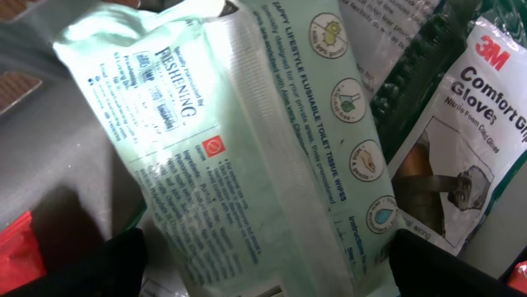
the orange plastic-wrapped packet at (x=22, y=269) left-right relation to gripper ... left
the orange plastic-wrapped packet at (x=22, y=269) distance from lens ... 3 inches
